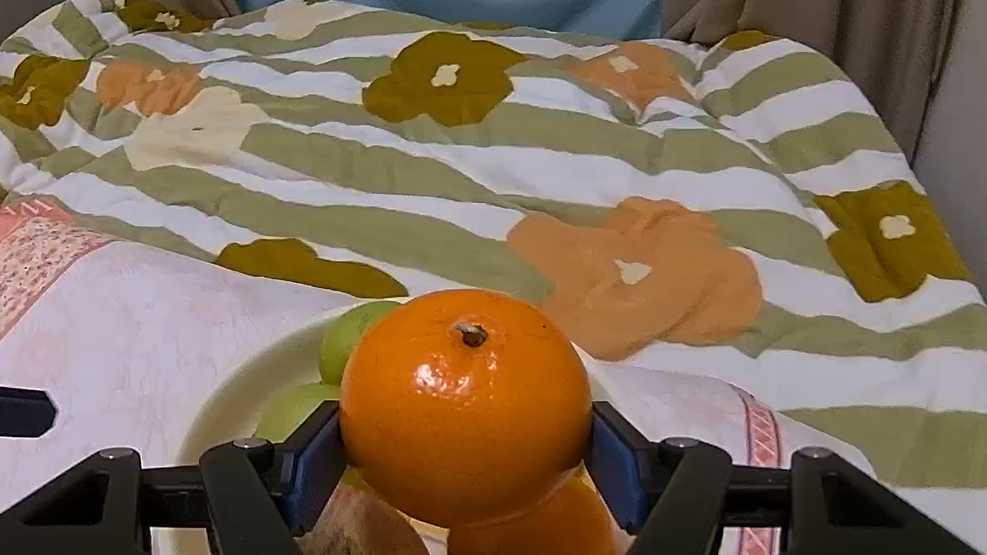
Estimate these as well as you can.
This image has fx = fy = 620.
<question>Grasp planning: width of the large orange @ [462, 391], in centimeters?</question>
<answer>Approximately 5.2 centimeters.</answer>
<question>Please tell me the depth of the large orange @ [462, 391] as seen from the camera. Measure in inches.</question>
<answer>Close to 4.5 inches.</answer>
